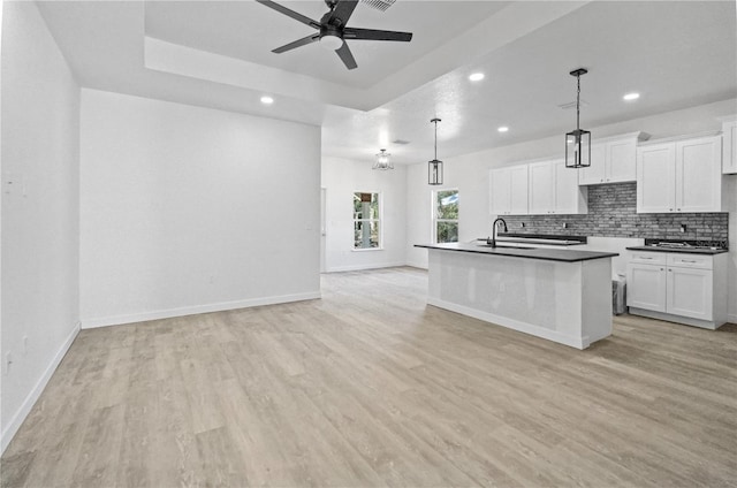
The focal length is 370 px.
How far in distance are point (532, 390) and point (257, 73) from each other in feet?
13.7

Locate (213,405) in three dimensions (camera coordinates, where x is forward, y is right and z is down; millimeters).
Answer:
(2469, -1036, 1082)

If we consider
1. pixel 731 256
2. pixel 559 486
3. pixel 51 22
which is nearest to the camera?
pixel 559 486

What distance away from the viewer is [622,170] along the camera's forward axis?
5273mm

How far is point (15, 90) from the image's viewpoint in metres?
2.24

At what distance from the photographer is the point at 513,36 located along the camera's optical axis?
10.2 ft

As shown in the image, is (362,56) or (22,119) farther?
(362,56)

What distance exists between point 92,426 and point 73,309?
2.21 m

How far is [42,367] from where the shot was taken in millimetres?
2697

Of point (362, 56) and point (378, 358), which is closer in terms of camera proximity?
point (378, 358)

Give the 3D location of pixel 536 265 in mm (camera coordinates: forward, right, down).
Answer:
(3969, 1802, 229)

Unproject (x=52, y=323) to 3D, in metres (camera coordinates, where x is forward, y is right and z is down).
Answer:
(3.01, -2.58, 0.65)

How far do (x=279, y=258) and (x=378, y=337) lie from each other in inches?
92.1

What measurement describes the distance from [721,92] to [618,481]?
4873mm

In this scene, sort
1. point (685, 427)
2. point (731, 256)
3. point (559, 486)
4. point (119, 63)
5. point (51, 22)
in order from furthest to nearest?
1. point (731, 256)
2. point (119, 63)
3. point (51, 22)
4. point (685, 427)
5. point (559, 486)

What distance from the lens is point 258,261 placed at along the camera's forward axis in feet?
17.6

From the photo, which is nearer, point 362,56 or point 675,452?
point 675,452

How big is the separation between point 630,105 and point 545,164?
1.64 m

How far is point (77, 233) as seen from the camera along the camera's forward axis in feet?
13.5

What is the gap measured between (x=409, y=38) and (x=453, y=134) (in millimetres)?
3836

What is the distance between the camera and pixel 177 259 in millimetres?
4781

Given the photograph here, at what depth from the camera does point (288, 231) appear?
563cm

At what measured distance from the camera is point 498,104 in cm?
480
